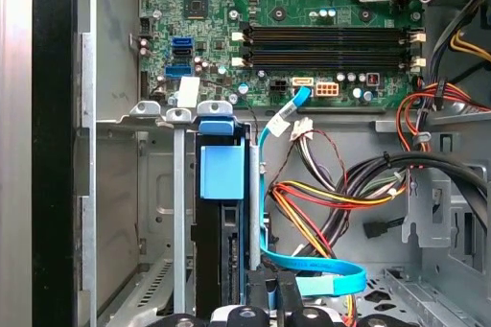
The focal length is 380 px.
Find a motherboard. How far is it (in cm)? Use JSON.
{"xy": [253, 7], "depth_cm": 32.6}
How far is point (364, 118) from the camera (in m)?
0.337
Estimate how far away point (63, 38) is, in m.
0.169
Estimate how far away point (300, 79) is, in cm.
31.8
